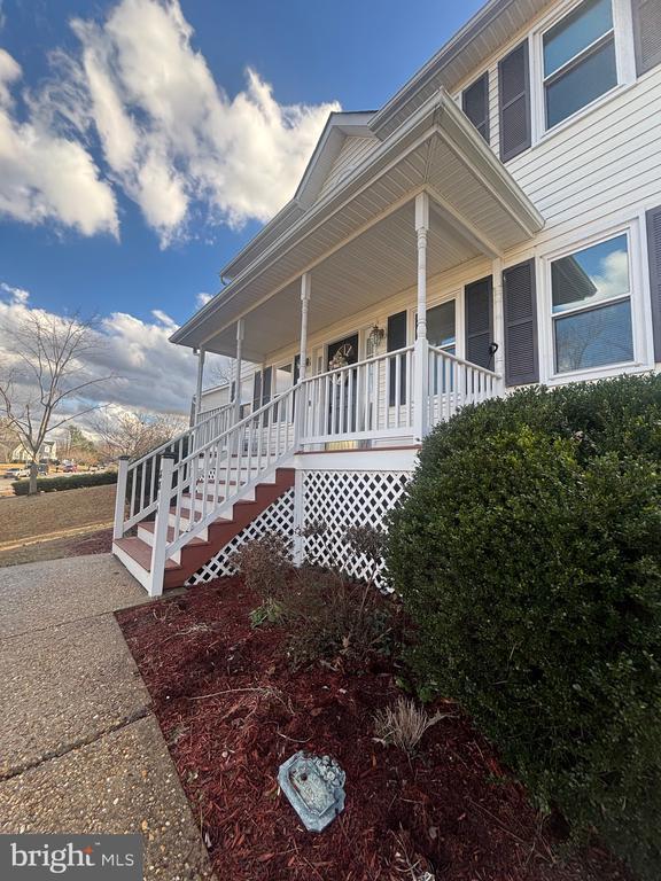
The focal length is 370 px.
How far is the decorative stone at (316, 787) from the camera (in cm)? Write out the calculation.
Edges: (311, 754), (312, 832)
True size ≈ 33.0 cm
Apparent size = √((312 − 311)² + (832 − 754)²) = 78 px
Distance from the camera = focal length × true size ÷ apparent size = 370 × 33.0 ÷ 78 = 156.5 cm
